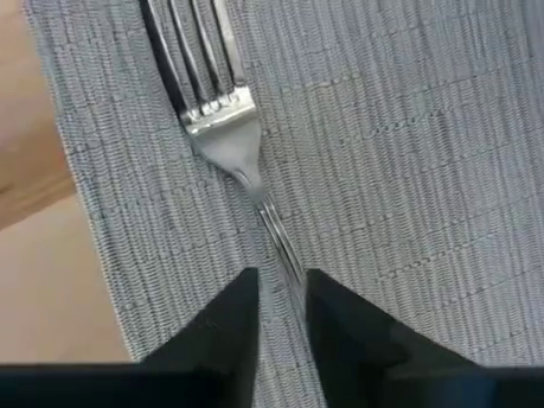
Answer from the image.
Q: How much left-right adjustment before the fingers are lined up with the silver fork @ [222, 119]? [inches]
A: Left by 0.7 in.
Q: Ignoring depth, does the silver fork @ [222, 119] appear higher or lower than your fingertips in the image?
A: Higher.
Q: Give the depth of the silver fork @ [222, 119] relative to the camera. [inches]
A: 5.2 in.
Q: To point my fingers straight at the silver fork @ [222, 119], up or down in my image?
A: Up.
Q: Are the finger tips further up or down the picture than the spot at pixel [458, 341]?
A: Up.
